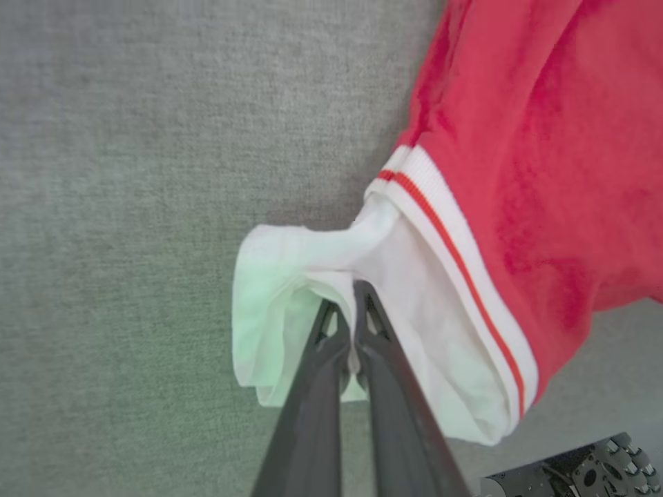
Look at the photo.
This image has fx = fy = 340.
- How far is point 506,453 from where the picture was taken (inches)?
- The camera is 6.7 inches from point 506,453.
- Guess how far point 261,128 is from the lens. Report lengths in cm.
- 11.1 centimeters from the camera.
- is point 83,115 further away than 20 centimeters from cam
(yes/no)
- No.
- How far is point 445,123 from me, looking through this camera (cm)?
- Its depth is about 11.2 centimeters.
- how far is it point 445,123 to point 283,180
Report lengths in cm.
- It comes to 5.7 centimeters.
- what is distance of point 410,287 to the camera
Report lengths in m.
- About 0.111 meters.
